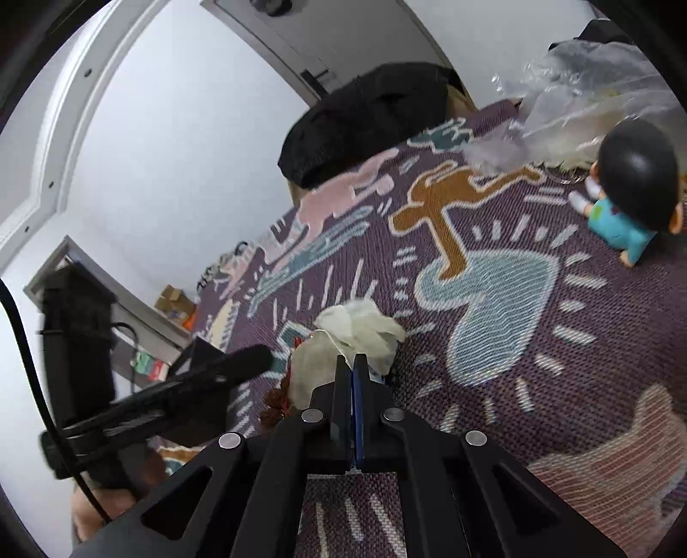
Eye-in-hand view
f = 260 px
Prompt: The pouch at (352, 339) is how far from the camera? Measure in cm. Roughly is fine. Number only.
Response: 16

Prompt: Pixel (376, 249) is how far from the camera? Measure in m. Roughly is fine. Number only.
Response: 0.28

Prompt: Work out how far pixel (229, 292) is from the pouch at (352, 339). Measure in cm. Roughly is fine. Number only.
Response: 44

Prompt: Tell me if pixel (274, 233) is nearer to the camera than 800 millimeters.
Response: yes

